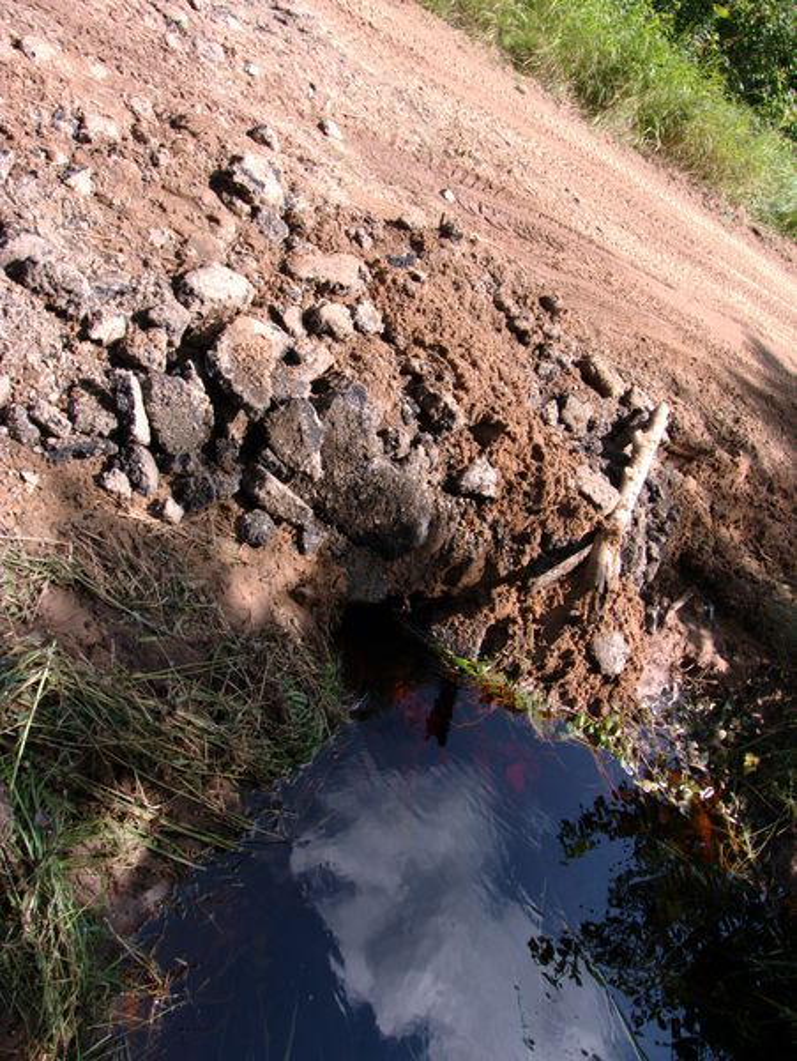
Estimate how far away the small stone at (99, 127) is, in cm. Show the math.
Edges: (77, 129), (120, 129)
True span ≈ 16.3 cm
Span in the image = 120 - 77 = 43 px
Focal length ≈ 950 px
Distance from the camera = focal length · true span / span in the image = 950 · 16.3 / 43 = 360.1 cm
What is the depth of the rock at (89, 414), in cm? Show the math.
Edges: (70, 391), (113, 434)
True span ≈ 20.0 cm
Span in the image = √((113 - 70)² + (434 - 391)²) = 61 px
Distance from the camera = focal length · true span / span in the image = 950 · 20.0 / 61 = 311.5 cm
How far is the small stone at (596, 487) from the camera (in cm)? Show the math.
Edges: (576, 470), (614, 506)
True span ≈ 21.9 cm
Span in the image = √((614 - 576)² + (506 - 470)²) = 52 px
Distance from the camera = focal length · true span / span in the image = 950 · 21.9 / 52 = 400.1 cm
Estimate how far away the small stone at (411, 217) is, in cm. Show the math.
Edges: (396, 221), (427, 221)
True span ≈ 14.5 cm
Span in the image = 427 - 396 = 31 px
Distance from the camera = focal length · true span / span in the image = 950 · 14.5 / 31 = 444.4 cm
